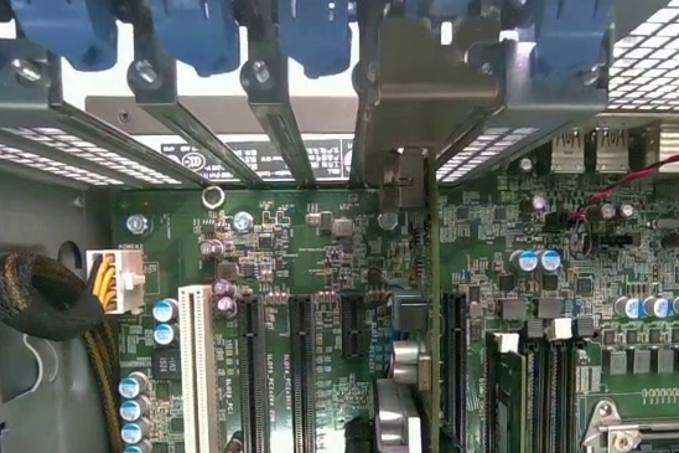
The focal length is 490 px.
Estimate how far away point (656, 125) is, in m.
0.18
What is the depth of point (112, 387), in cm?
19.3
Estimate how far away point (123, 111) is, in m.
0.10
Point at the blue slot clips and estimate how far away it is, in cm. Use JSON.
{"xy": [311, 25], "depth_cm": 7.7}
